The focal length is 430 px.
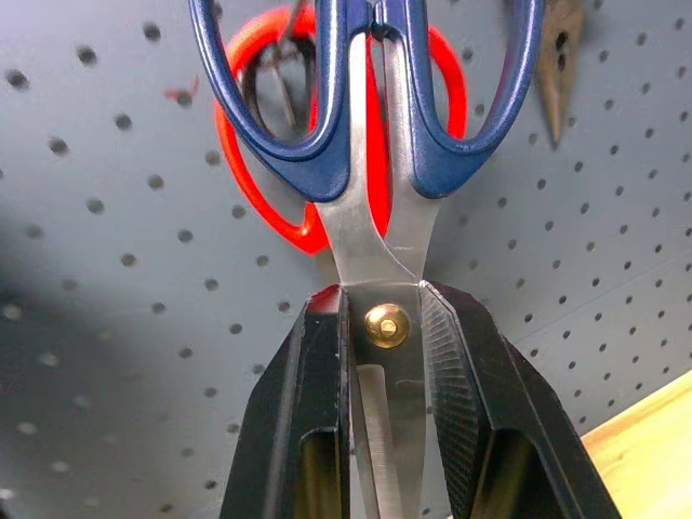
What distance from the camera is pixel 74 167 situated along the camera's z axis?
157 mm

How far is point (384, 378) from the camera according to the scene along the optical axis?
9.8 centimetres

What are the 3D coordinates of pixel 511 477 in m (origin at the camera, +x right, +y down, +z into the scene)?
(0.025, 0.032, 0.062)

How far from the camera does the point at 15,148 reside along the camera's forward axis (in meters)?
0.151

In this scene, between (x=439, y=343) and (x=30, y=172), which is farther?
(x=30, y=172)

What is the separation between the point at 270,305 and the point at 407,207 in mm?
123

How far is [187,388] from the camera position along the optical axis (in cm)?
19.9

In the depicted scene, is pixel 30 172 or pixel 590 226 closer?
pixel 30 172

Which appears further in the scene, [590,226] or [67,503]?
[590,226]

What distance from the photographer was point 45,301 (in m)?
0.170

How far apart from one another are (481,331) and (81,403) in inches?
7.33

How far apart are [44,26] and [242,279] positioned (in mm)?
115

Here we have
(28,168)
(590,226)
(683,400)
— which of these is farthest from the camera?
(683,400)

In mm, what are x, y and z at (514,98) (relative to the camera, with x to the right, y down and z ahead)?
(35, -33, 86)

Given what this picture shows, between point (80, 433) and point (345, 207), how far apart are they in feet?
0.593

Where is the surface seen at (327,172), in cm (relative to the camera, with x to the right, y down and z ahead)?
(-0.3, -1.7, 8.3)

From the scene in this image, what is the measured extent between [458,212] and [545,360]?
12.0cm

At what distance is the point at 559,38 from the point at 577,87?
28 mm

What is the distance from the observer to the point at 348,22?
3.10 inches

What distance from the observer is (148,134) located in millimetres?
160

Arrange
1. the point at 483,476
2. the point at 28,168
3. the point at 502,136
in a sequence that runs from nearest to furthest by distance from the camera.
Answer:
the point at 483,476 → the point at 502,136 → the point at 28,168

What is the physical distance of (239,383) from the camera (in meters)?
0.206

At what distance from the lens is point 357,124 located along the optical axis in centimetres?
8.2
